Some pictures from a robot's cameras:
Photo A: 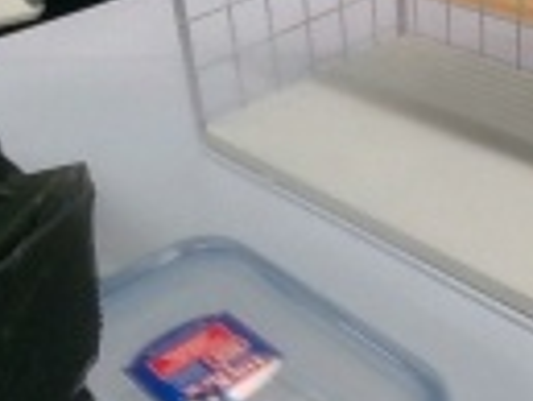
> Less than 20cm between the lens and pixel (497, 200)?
No.
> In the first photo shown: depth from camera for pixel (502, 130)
42.7cm.
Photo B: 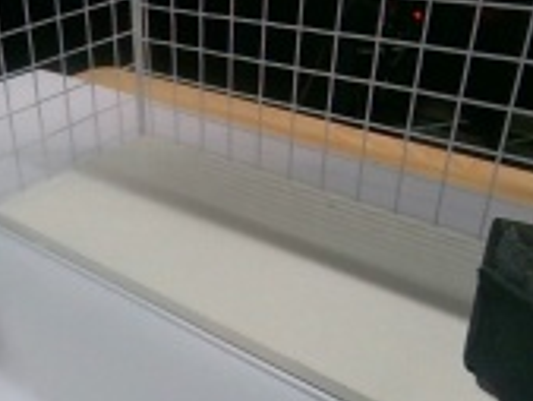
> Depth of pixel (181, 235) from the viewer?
41.6cm.
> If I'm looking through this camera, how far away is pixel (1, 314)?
36.0cm.
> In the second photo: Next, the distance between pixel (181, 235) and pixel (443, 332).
15.7cm.
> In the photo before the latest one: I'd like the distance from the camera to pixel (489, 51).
50.7cm.
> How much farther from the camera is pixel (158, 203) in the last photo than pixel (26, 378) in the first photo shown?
36.9cm.
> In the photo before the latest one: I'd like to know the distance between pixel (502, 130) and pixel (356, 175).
7.8cm.
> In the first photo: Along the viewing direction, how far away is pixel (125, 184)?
45.5cm.
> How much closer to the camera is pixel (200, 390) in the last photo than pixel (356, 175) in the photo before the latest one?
9.0cm.
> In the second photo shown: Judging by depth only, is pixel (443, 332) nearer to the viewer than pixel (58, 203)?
Yes.
